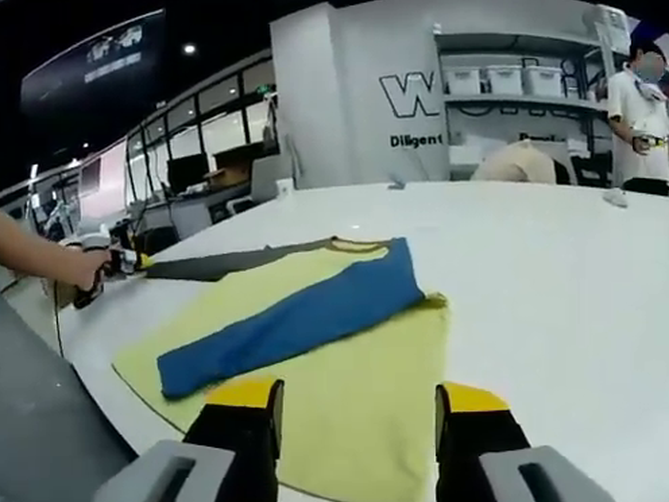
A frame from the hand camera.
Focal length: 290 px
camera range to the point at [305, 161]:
2.786 m.
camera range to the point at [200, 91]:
3.690 m.
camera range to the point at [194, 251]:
0.672 m.
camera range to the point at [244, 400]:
0.085 m.
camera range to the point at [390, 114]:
2.559 m.
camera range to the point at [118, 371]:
0.253 m.
